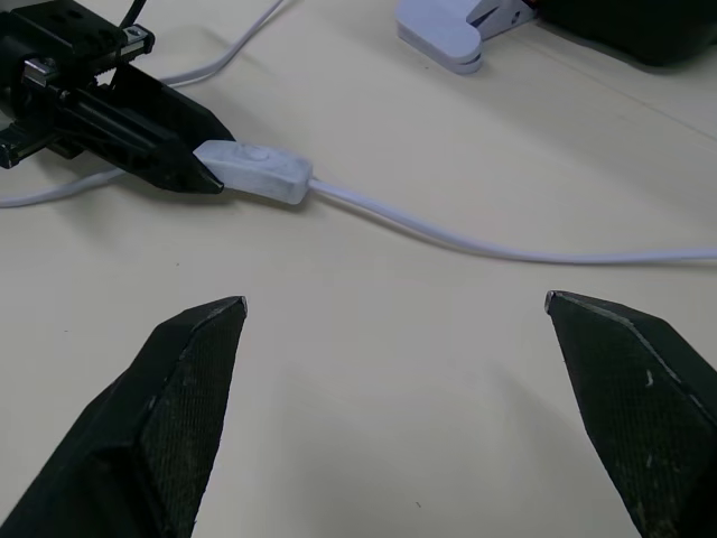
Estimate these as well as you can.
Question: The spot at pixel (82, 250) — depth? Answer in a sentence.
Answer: The camera sees the spot at pixel (82, 250) at a depth of 20.3 cm.

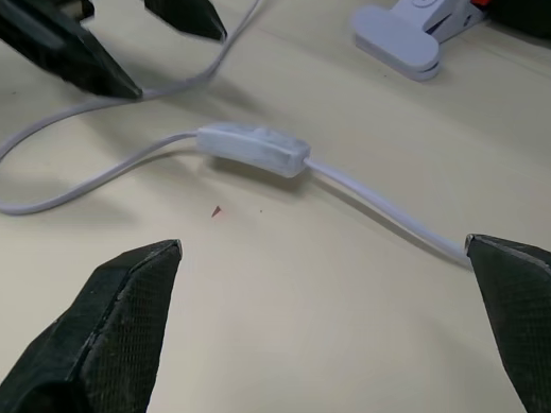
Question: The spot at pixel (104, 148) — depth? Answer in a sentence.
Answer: The camera sees the spot at pixel (104, 148) at a depth of 24.8 cm.

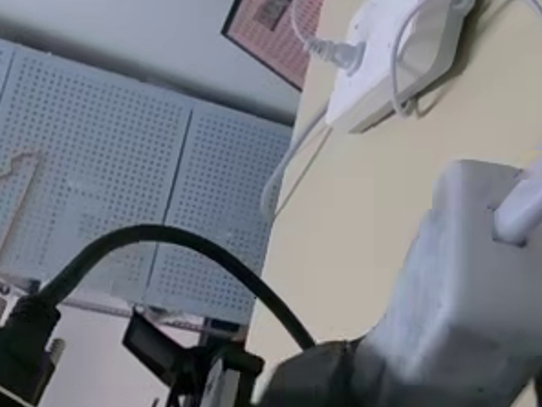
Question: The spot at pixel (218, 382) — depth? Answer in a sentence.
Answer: The camera sees the spot at pixel (218, 382) at a depth of 18.7 cm.

